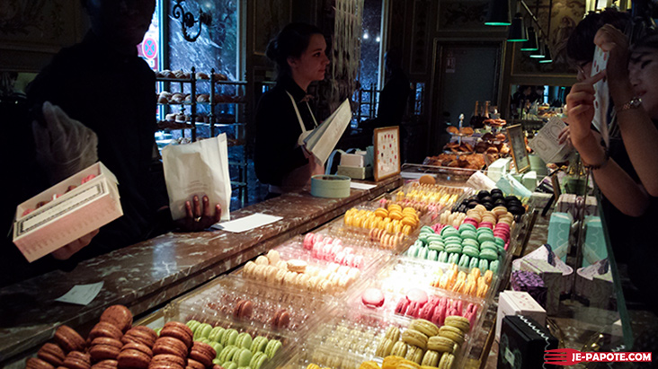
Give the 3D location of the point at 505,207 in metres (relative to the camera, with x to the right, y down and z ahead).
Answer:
(1.00, 0.13, 2.71)

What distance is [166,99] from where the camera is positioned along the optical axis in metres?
6.15

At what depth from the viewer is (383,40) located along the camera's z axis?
11.5 m

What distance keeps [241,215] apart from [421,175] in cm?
196

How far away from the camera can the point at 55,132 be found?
275 cm

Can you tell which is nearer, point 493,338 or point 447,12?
point 493,338

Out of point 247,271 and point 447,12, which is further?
point 447,12

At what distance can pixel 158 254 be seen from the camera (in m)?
1.62

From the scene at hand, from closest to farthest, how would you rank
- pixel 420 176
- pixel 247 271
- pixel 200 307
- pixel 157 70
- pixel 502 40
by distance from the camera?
pixel 200 307
pixel 247 271
pixel 420 176
pixel 157 70
pixel 502 40

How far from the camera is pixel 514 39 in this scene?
707cm

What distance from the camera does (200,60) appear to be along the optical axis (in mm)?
7395

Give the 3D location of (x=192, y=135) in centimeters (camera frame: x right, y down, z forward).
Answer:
(-182, -66, 636)

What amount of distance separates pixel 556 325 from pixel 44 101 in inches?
117

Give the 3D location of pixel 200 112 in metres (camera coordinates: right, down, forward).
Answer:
(-2.02, -1.13, 7.45)

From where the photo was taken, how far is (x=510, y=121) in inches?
350

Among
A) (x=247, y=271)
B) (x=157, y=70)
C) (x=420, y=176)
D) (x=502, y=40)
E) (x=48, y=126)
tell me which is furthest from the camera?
(x=502, y=40)

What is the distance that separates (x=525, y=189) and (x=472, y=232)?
1.28m

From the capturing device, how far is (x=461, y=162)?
14.3 feet

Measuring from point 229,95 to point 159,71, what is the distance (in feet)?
3.64

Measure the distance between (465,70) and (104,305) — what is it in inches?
446

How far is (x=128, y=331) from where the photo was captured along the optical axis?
114 cm

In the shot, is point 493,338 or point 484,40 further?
point 484,40

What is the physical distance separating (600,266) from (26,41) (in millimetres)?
3998
